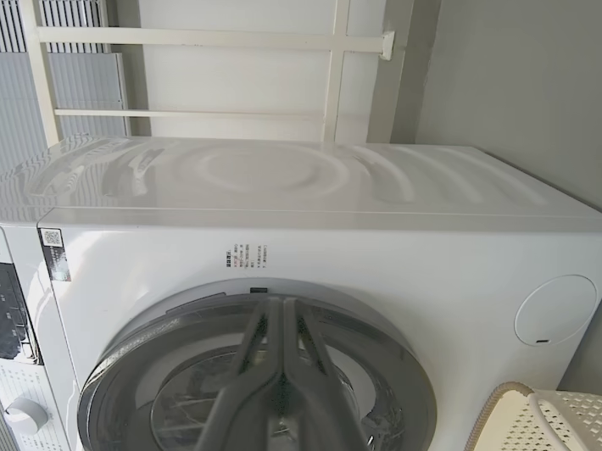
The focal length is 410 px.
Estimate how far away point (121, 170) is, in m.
0.567
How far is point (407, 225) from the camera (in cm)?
43.9
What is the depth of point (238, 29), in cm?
106.3
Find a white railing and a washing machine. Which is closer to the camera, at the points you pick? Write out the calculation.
White railing: at (336, 42), depth: about 101.3 cm
Washing machine: at (121, 248), depth: about 43.2 cm
Depths: 43.2 < 101.3
Closer to the camera: washing machine
